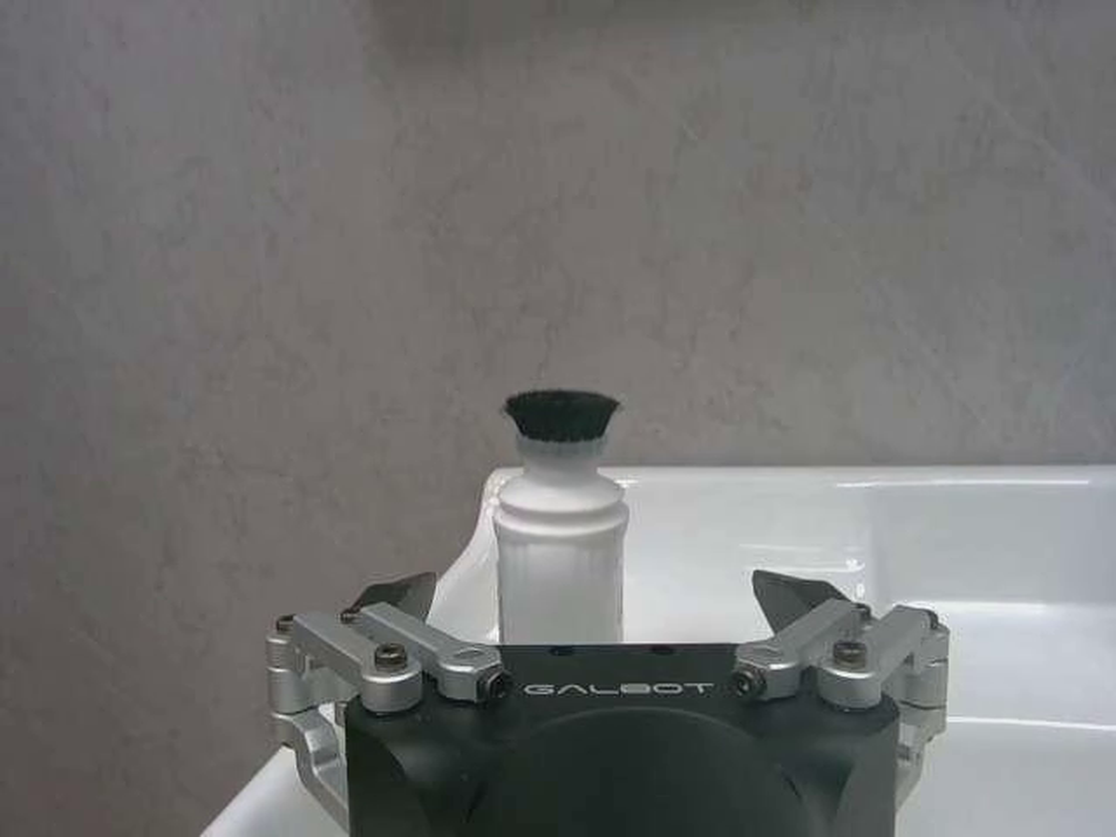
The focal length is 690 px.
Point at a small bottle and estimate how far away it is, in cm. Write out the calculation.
Location: (560, 513)
Opposite edges: (496, 517), (628, 517)
Size in pixels = 628 − 496 = 132 px
Real size ≈ 3.7 cm
Depth = focal length × real size / size in pixels = 690 × 3.7 / 132 = 19.3 cm
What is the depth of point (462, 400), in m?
0.423
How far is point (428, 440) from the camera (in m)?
0.434
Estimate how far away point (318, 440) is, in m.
0.453
